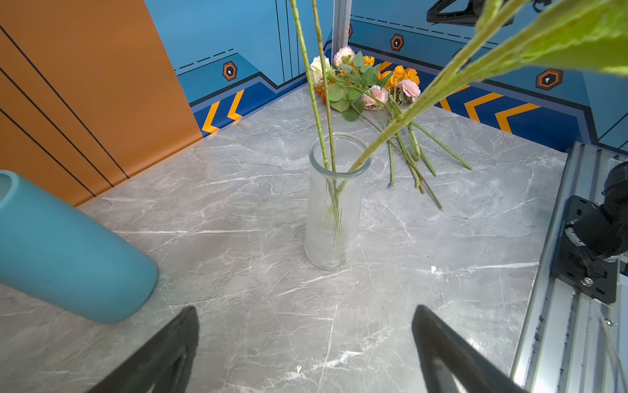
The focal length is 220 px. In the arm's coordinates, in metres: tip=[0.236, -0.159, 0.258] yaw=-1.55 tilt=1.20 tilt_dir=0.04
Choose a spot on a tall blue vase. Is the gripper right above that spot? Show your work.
Tall blue vase: pixel (68, 262)
Spot straight below the gripper: (311, 376)
Gap right in the picture ≈ -0.256 m
Gap up in the picture ≈ 0.083 m
Picture right, in the arm's axes = (cos(yaw), sin(yaw)) = (cos(-1.55), sin(-1.55)) = (0.021, -1.000)
Picture up, in the arm's axes = (-sin(yaw), cos(yaw)) = (1.000, 0.021)
Move = gap right × picture right + gap up × picture up = -0.256 × (0.021, -1.000) + 0.083 × (1.000, 0.021) = (0.078, 0.258) m
Goal = tip + move = (0.236, -0.159) + (0.078, 0.258) = (0.314, 0.099) m
Length of the move = √(0.078² + 0.258²) = 0.270 m
Lined up (within 0.02 m)? 0.270 ≥ 0.02, so no
